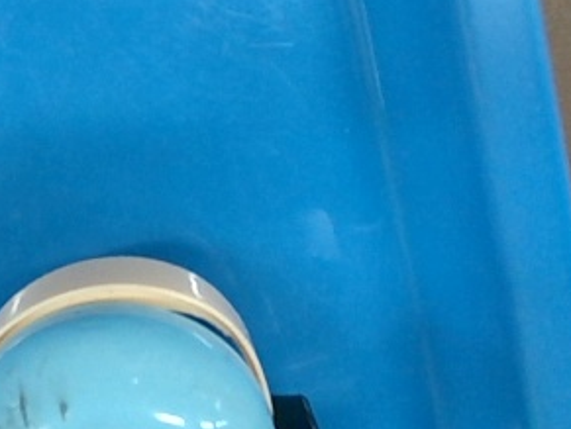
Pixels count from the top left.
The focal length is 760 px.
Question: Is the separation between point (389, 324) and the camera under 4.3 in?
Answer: No.

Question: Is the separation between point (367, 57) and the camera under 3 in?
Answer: No.

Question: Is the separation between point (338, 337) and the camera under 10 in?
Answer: Yes.

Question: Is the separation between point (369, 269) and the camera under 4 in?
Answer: No.

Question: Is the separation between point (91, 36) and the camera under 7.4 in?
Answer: Yes.

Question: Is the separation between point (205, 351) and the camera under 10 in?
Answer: Yes.

